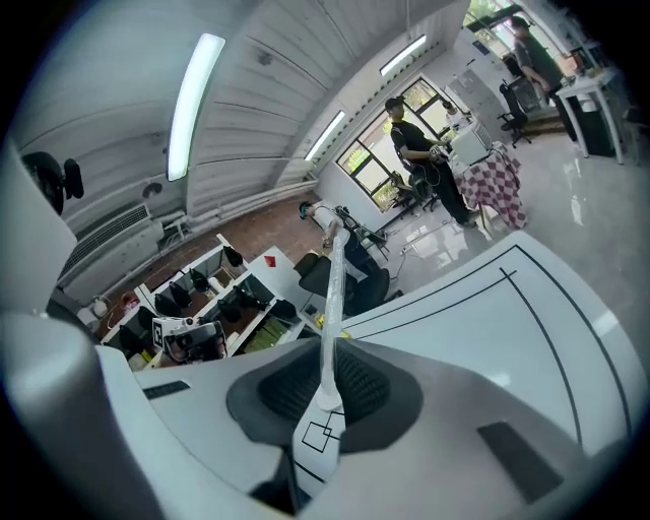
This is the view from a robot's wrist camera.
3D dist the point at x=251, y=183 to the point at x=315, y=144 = 5.1 ft
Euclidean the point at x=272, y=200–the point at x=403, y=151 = 9.5 ft
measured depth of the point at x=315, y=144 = 8.9 ft
